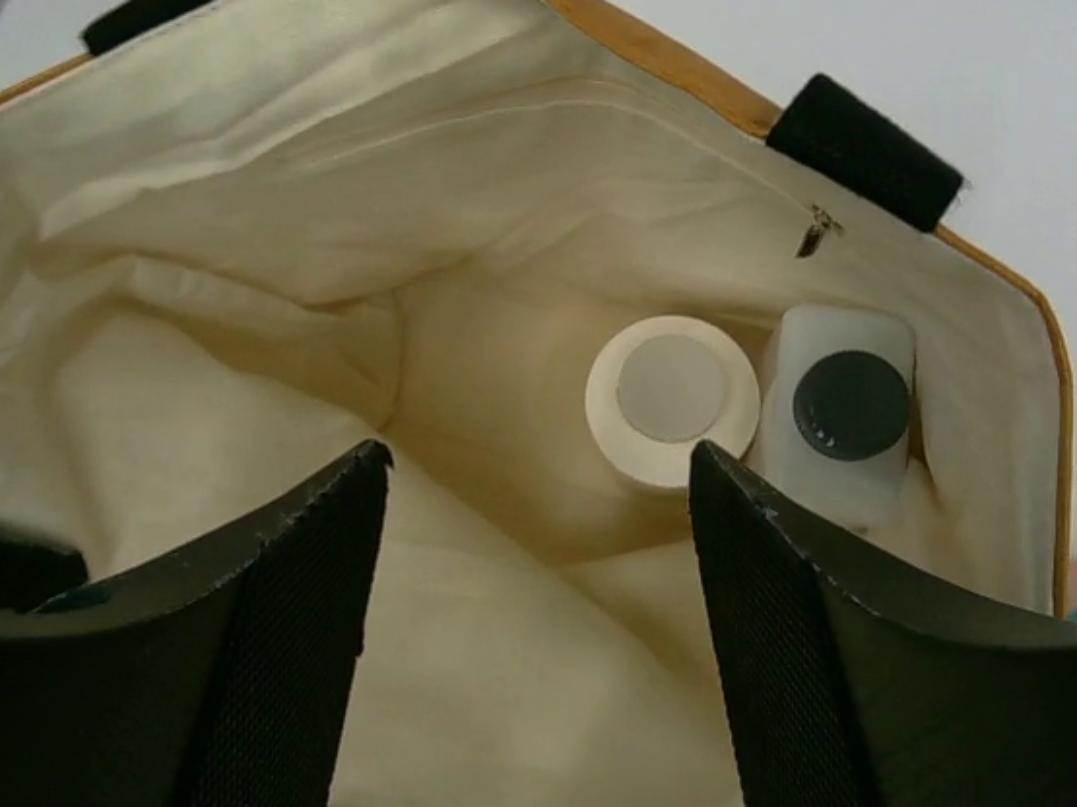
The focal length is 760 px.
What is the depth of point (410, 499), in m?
0.29
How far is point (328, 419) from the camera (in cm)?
30.2
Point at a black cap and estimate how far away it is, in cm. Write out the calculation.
Position in the image: (845, 410)
Endpoints: (794, 405), (911, 405)
Size in the image = 911 - 794 = 117 px
Actual size: about 3.6 cm
Depth = focal length * actual size / size in the image = 760 * 3.6 / 117 = 23.4 cm
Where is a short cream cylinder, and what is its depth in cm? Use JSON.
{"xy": [670, 396], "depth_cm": 27.6}
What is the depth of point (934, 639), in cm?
6.1
